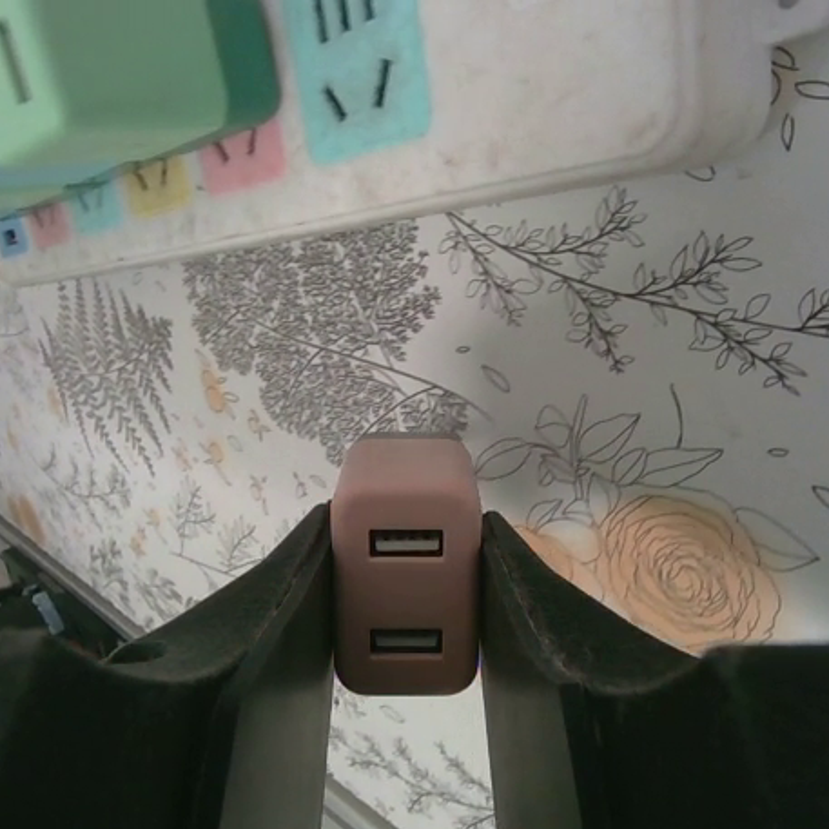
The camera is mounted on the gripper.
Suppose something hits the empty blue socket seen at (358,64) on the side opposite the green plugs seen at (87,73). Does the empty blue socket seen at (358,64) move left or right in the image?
Left
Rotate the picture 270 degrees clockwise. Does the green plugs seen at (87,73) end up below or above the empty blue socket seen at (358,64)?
Below
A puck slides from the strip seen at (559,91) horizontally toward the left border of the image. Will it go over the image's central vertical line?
Yes
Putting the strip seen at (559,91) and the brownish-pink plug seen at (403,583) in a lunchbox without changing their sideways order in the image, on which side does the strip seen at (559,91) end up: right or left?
Right
